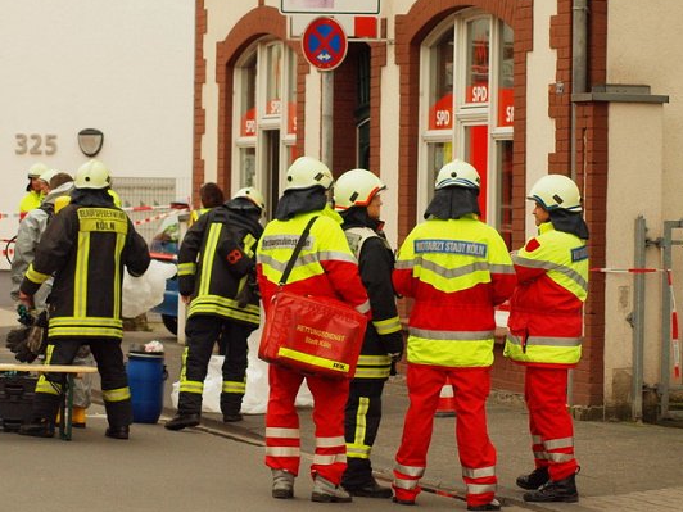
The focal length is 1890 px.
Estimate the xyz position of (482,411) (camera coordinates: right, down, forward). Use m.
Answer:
(0.79, 0.88, 10.72)

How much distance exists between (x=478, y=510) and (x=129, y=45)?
23607mm

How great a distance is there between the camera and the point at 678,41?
50.9 feet

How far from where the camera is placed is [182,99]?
33.5m

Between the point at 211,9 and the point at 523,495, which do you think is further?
the point at 211,9

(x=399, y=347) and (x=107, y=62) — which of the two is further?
(x=107, y=62)

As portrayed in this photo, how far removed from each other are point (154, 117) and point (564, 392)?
2291cm

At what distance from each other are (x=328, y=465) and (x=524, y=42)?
620 centimetres

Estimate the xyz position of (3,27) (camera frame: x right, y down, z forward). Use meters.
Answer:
(-6.06, -4.09, 33.76)

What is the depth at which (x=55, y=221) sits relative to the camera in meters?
13.3

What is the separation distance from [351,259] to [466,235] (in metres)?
0.67

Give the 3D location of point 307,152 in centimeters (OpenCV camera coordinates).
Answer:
(-35, -108, 1973)

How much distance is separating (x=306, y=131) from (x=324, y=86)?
4.27m

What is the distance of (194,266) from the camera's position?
14.8 metres

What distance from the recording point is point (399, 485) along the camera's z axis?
10997 millimetres

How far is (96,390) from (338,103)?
437cm

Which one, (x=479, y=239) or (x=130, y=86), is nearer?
(x=479, y=239)

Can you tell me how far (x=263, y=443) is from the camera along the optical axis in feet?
46.1

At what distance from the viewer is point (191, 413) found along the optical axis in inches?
567

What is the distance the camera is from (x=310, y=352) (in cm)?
1062

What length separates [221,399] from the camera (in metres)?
15.0

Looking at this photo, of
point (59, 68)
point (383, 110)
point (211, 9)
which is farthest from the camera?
point (59, 68)

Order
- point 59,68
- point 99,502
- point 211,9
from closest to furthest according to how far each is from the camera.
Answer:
point 99,502, point 211,9, point 59,68
